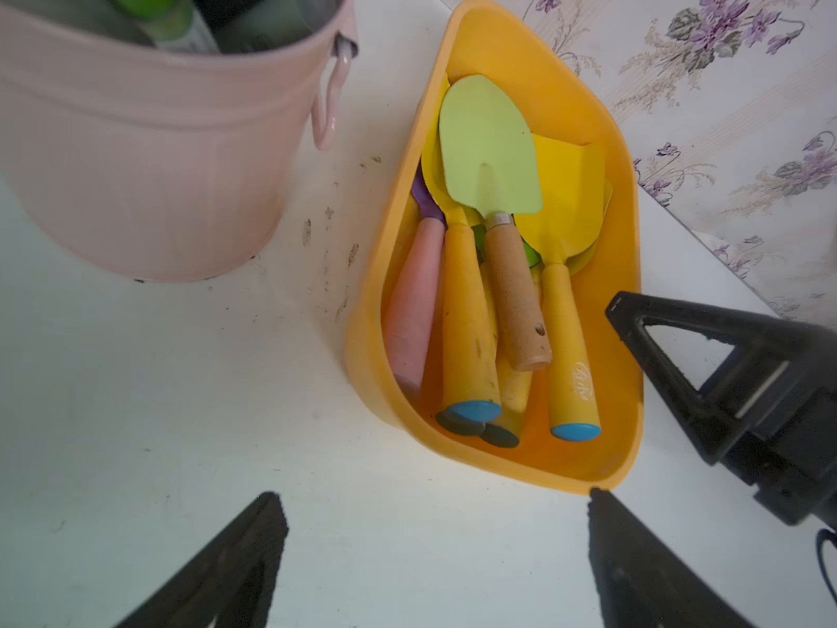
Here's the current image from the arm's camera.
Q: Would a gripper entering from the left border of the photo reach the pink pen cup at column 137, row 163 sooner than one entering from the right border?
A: Yes
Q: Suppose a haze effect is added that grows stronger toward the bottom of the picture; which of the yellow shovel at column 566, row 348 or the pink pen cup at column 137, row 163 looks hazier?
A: The yellow shovel
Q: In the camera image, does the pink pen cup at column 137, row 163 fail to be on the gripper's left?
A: No
